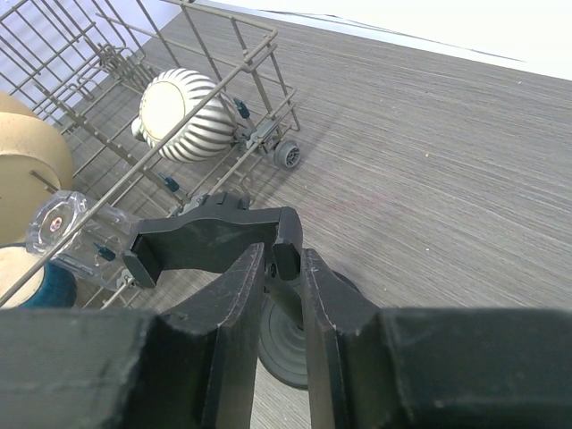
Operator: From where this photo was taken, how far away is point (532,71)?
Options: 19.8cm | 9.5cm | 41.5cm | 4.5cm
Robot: 41.5cm
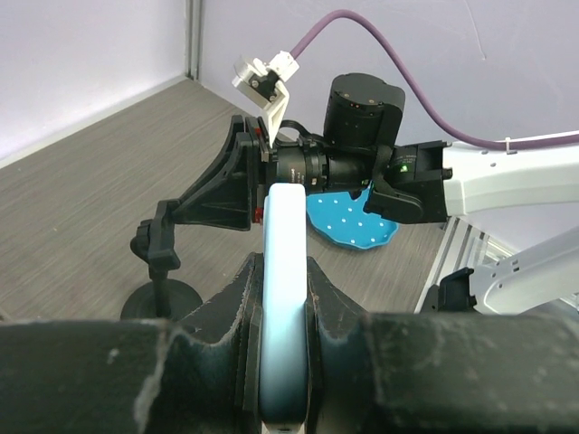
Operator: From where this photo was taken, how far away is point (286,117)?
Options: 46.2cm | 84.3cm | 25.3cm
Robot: 84.3cm
